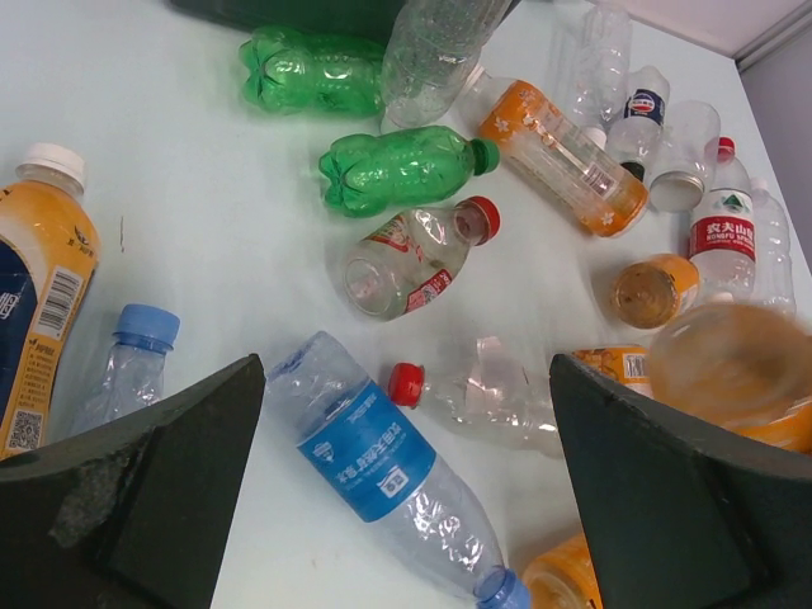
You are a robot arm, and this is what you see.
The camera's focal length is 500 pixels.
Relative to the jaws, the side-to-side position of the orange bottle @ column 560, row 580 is 103 mm to the right.
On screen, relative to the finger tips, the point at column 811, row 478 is lower.
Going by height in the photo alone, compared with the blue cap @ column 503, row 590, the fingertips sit higher.
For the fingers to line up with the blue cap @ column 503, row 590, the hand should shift 62 mm to the right.
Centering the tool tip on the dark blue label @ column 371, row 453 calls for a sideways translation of 21 mm to the left.
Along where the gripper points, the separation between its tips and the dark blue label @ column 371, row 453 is 36 mm.
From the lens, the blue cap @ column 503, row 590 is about 319 mm away.
